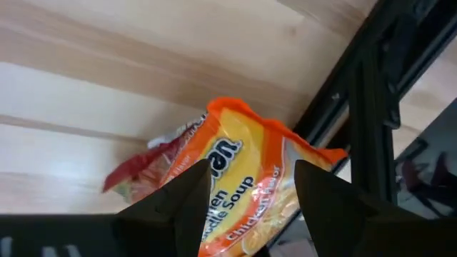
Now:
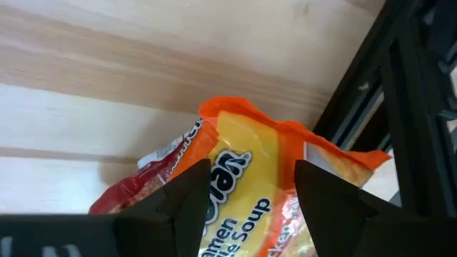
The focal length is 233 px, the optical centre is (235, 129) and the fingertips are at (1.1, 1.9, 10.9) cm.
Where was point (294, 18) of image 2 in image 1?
[283, 37]
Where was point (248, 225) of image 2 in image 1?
[235, 197]
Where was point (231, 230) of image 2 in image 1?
[222, 200]
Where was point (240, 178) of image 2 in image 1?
[232, 160]
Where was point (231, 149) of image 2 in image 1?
[228, 138]
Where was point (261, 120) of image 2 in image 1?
[253, 118]
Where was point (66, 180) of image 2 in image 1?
[81, 153]
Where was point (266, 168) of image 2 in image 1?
[253, 154]
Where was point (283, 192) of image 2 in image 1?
[264, 172]
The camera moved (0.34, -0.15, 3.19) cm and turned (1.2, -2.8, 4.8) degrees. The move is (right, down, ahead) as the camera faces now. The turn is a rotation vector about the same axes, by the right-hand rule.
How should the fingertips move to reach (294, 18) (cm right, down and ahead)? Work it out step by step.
Same point in image 1: (283, 37)
Lens distortion: small
Corrected for the turn = (283, 37) rotated by (-1.2, 2.8, -4.8) degrees = (287, 37)
Parallax in y = 37 - 18 = 19 px
Pixels from centre = 37 - 129 = -92 px
Depth = (focal length * move down - pixels from centre * move ahead) / parallax = (233 * (-0.15) - (-92) * 3.19) / 19 = (-34.95 - (-293.48)) / 19 = 258.53 / 19 = 13.6 cm
Right of the camera = (x - centre x) * depth / focal length = (294 - 235) * 13.6 / 233 = 3.4 cm
Down from the camera = (y - centre y) * depth / focal length = (18 - 129) * 13.6 / 233 = -6.5 cm
Offset = (right, down, depth) - fingertips = (3.4, -6.5, 13.6) - (1.1, 1.9, 10.9) = (2.3, -8.4, 2.7) cm
Would the fingertips close on that exact spot? no
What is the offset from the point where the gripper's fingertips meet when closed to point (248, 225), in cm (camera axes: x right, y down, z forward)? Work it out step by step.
Same point in image 1: (235, 197)
Lens distortion: small
Corrected for the turn = (235, 197) rotated by (-1.2, 2.8, -4.8) degrees = (252, 202)
Parallax in y = 202 - 225 = -23 px
Pixels from centre = 202 - 129 = 73 px
Depth = (focal length * move down - pixels from centre * move ahead) / parallax = (233 * (-0.15) - 73 * 3.19) / (-23) = (-34.95 - 232.87) / (-23) = -267.82 / (-23) = 11.6 cm
Right of the camera = (x - centre x) * depth / focal length = (248 - 235) * 11.6 / 233 = 0.6 cm
Down from the camera = (y - centre y) * depth / focal length = (225 - 129) * 11.6 / 233 = 4.8 cm
Offset = (right, down, depth) - fingertips = (0.6, 4.8, 11.6) - (1.1, 1.9, 10.9) = (-0.5, 2.9, 0.7) cm
Would the fingertips close on that exact spot? no
